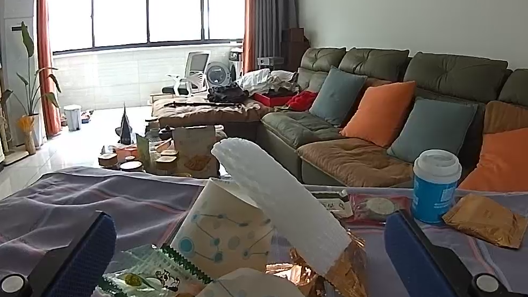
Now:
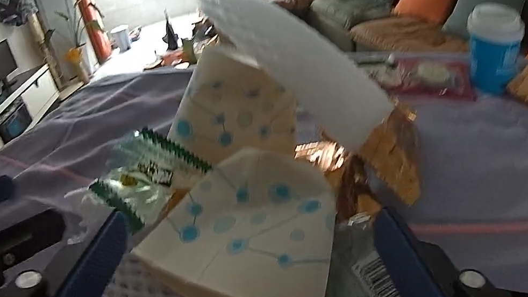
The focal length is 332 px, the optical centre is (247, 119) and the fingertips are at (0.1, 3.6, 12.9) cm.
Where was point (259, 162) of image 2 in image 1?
[255, 280]
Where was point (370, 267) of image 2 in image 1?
out of view
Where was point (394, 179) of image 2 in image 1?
[348, 294]
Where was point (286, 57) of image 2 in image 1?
[280, 204]
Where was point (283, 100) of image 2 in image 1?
[264, 230]
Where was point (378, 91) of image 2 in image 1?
[340, 228]
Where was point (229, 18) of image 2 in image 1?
[239, 166]
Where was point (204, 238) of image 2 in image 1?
out of view
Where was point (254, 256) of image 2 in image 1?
out of view
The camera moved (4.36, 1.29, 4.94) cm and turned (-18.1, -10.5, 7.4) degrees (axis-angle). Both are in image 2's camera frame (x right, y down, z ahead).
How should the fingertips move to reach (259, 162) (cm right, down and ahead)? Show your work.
Match in image 1: (255, 280)
Lens distortion: noticeable, but triangulation still works here
Corrected for the turn = (255, 280) rotated by (18.1, 10.5, -7.4) degrees = (327, 161)
Shift in x = 327 - 259 = 68 px
Pixels from centre = 327 - 247 = 80 px
Depth = (focal length · move right - pixels from centre · move ahead) / shift = (332 · 4.36 - 80 · 4.94) / 68 = (1447.52 - 395.2) / 68 = 1052.32 / 68 = 15.5 cm
Right of the camera = (x - centre x) · depth / focal length = (259 - 247) · 15.5 / 332 = 0.6 cm
Down from the camera = (y - centre y) · depth / focal length = (162 - 119) · 15.5 / 332 = 2.0 cm
From the fingertips = (right, down, depth) - fingertips = (0.6, 2.0, 15.5) - (0.1, 3.6, 12.9) = (0.5, -1.6, 2.6) cm
Between the fingers? no
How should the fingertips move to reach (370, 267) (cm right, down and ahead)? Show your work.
Match in image 1: out of view, so can't triangulate
Depth by eye ≈ 11.6 cm
Right of the camera ≈ 4.9 cm
Down from the camera ≈ 5.9 cm
From the fingertips = (right, down, depth) - fingertips = (4.9, 5.9, 11.6) - (0.1, 3.6, 12.9) = (4.8, 2.3, -1.3) cm
Between the fingers? no
